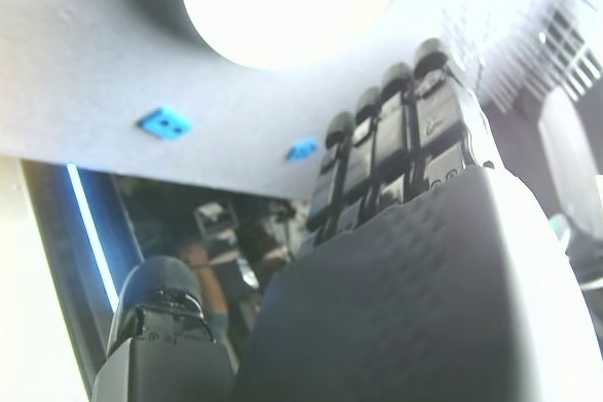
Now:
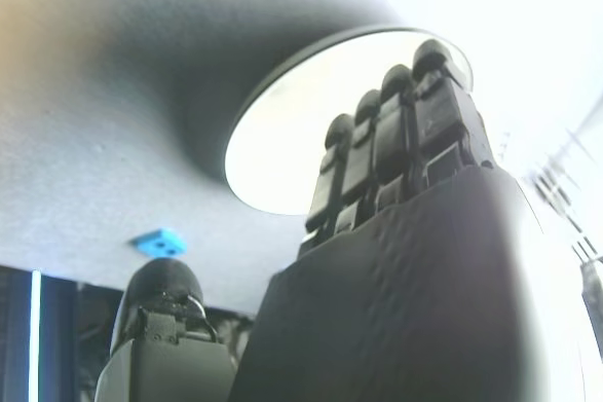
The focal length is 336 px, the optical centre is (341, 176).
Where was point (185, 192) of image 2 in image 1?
[168, 61]
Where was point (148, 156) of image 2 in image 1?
[116, 19]
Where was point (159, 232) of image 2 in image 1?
[159, 110]
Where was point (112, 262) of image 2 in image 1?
[129, 148]
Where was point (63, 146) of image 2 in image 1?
[30, 17]
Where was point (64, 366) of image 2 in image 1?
[127, 256]
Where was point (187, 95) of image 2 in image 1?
out of view
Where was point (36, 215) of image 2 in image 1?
[38, 101]
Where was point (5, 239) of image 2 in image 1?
[21, 130]
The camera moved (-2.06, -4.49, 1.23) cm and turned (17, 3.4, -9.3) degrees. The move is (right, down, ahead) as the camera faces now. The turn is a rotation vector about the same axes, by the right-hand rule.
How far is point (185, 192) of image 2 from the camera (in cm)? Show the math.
Match in image 1: (168, 61)
Lens distortion: small
Without the rotation = (168, 61) rotated by (-17, -3.4, 9.3) degrees = (167, 136)
Disparity in y = 136 - 192 = -56 px
Pixels from centre = 136 - 176 = -40 px
Depth = (focal length * move down - pixels from centre * move ahead) / disparity = (336 * (-4.49) - (-40) * 1.23) / (-56) = (-1508.64 - (-49.2)) / (-56) = -1459.44 / (-56) = 26.1 cm
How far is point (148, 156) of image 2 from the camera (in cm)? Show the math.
Match in image 1: (116, 19)
Lens distortion: small
Without the rotation = (116, 19) rotated by (-17, -3.4, 9.3) degrees = (130, 92)
Disparity in y = 92 - 156 = -64 px
Pixels from centre = 92 - 176 = -84 px
Depth = (focal length * move down - pixels from centre * move ahead) / disparity = (336 * (-4.49) - (-84) * 1.23) / (-64) = (-1508.64 - (-103.32)) / (-64) = -1405.32 / (-64) = 22.0 cm
